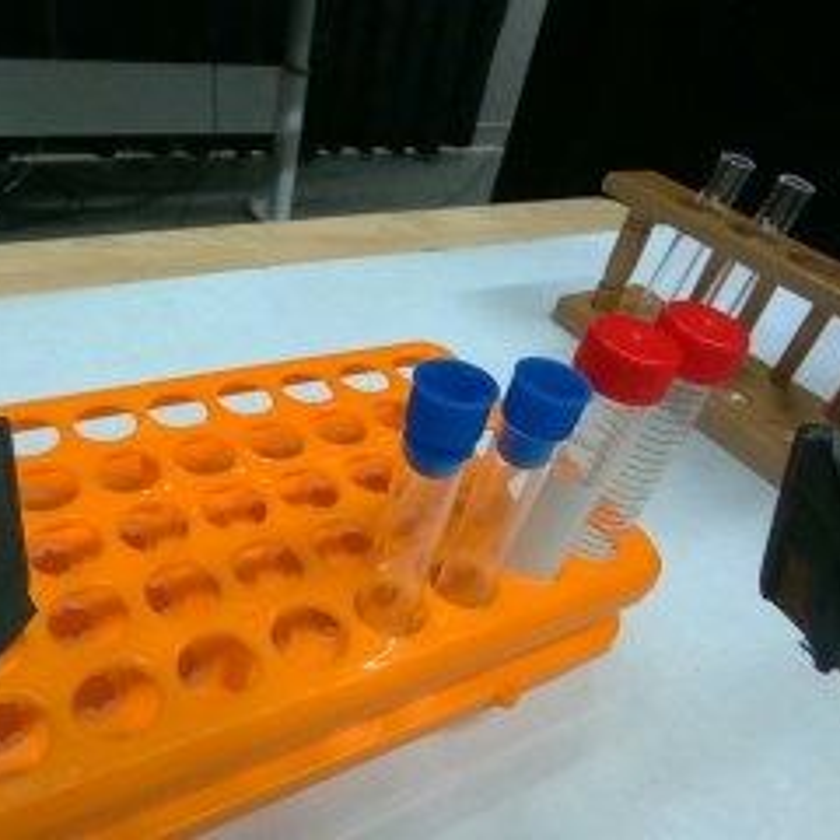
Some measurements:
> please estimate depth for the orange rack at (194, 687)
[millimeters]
167 millimeters
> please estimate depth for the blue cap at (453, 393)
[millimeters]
147 millimeters
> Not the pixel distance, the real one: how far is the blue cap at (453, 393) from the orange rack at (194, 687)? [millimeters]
86 millimeters
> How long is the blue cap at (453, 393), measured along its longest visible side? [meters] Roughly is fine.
0.02 meters
